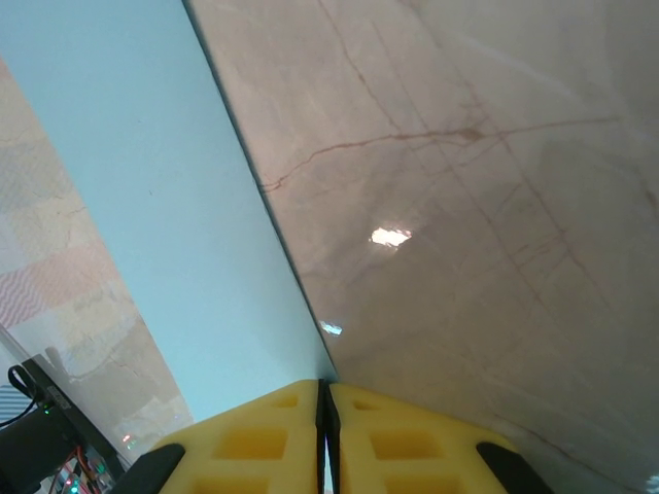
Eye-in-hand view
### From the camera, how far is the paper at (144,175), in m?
0.106 meters or so.

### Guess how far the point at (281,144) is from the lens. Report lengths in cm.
6.9 centimeters, roughly.

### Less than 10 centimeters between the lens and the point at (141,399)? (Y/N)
N.

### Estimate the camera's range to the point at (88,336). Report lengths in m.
I'd estimate 0.227 meters.

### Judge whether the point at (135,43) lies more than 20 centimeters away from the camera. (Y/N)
N.

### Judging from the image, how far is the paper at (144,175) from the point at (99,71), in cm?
Roughly 2.7 centimeters.

